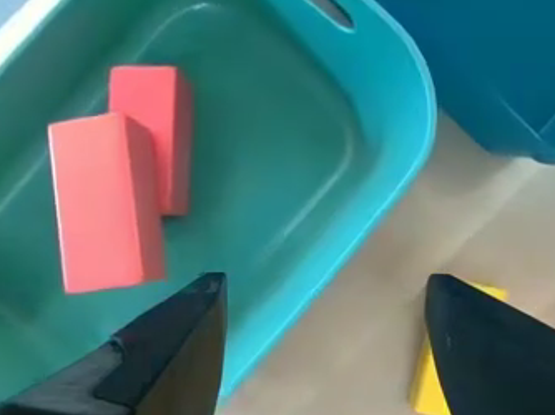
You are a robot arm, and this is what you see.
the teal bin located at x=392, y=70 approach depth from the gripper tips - 3.7 in.
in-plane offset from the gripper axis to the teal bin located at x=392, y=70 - 1.0 in right, then 1.4 in up.
